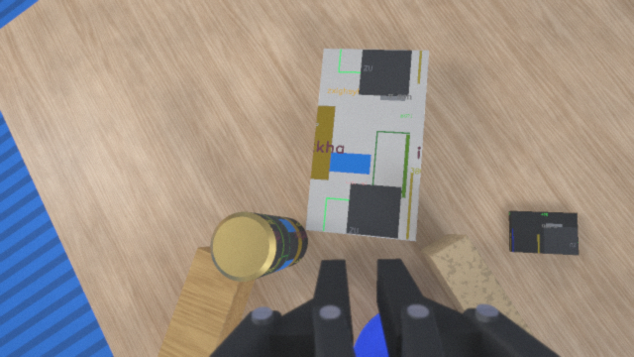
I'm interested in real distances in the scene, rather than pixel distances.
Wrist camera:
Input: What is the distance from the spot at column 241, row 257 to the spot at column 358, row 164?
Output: 15 cm
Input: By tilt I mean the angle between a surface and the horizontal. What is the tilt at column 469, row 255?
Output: 0 deg
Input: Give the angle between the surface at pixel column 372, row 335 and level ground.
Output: 51 deg
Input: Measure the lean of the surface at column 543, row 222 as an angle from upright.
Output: 90 deg
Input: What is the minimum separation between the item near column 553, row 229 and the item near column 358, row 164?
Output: 9 cm
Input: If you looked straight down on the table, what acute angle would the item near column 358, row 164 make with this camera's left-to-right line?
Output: 84 deg
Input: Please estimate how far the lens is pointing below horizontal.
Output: 78 deg
